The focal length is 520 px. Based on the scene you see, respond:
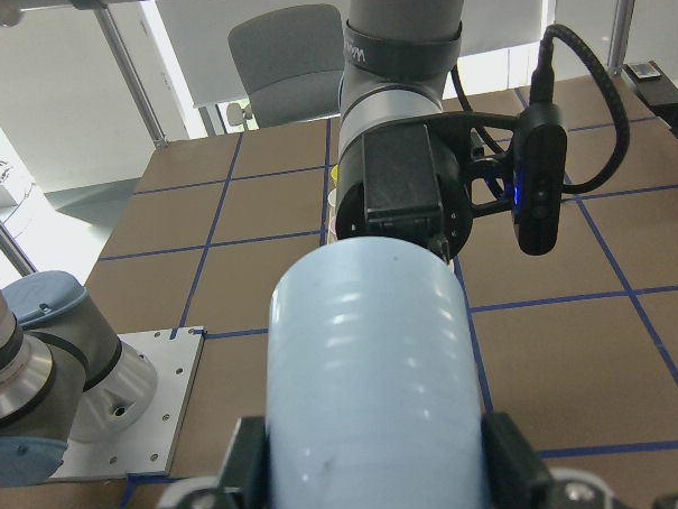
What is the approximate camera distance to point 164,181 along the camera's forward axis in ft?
4.181

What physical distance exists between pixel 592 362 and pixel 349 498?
2.219 ft

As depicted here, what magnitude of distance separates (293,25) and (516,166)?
1.915m

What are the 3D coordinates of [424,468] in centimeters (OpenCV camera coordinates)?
(2.0, 5.0, 12.3)

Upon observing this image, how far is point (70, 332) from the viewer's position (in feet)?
2.067

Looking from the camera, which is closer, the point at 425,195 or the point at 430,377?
the point at 430,377

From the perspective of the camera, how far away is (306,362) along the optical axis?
142 millimetres

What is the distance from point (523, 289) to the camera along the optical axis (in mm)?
814

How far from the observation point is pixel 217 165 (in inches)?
50.74

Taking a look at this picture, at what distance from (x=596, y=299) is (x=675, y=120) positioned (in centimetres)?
64.2

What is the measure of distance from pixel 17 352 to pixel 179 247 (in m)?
0.564

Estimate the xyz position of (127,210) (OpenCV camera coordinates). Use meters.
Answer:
(-0.491, -0.103, 1.205)

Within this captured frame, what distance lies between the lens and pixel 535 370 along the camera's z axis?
2.316ft

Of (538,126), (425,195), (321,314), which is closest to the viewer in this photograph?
(321,314)

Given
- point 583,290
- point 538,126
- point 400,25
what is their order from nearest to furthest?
1. point 538,126
2. point 400,25
3. point 583,290

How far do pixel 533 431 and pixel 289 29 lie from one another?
5.855 feet

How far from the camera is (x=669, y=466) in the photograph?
0.583 metres

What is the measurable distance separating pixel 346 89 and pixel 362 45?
0.124ft

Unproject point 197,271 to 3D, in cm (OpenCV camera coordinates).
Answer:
(-26.9, 3.3, 99.3)

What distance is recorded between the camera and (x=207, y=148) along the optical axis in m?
1.366

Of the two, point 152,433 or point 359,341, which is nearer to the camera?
point 359,341

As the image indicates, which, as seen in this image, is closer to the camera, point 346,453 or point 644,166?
point 346,453

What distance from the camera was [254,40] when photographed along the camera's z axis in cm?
200.9
